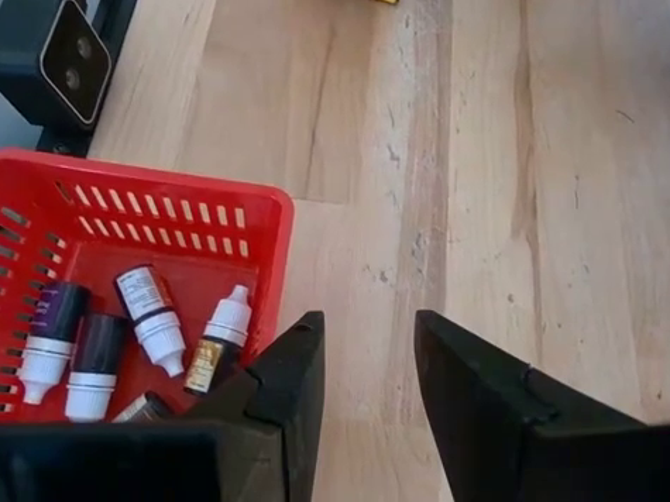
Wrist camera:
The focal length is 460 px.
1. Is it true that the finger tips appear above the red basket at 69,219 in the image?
no
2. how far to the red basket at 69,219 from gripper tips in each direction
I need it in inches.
left 4.7 inches, up 0.0 inches, forward 3.6 inches
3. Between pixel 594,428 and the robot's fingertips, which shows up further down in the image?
pixel 594,428
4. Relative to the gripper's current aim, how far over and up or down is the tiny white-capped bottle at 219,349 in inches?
left 2.1 inches, down 1.7 inches
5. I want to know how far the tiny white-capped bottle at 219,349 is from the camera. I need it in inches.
7.2 inches
